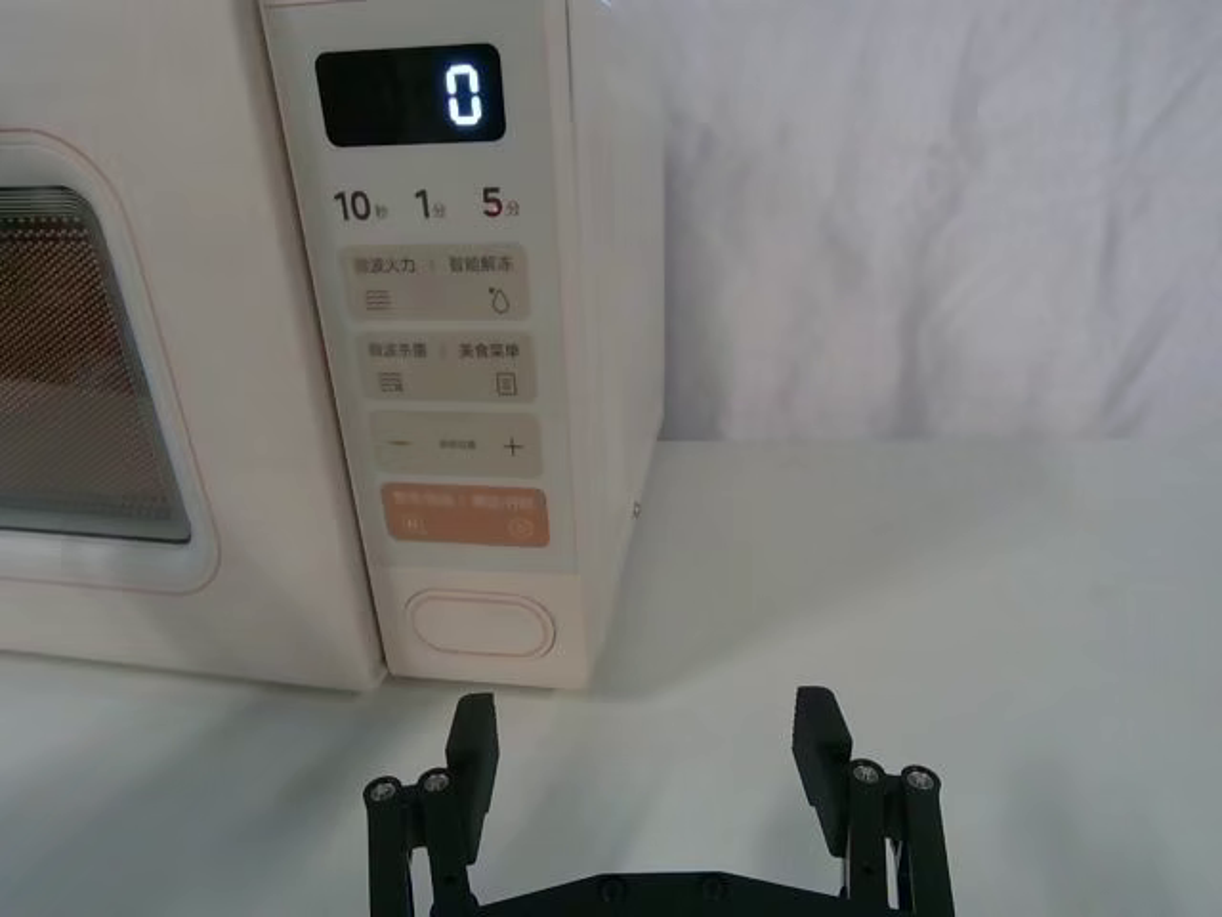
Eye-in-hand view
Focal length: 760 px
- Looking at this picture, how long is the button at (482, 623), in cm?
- Around 5.6 centimetres, longest side.
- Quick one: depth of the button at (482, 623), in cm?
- Close to 27.7 centimetres.
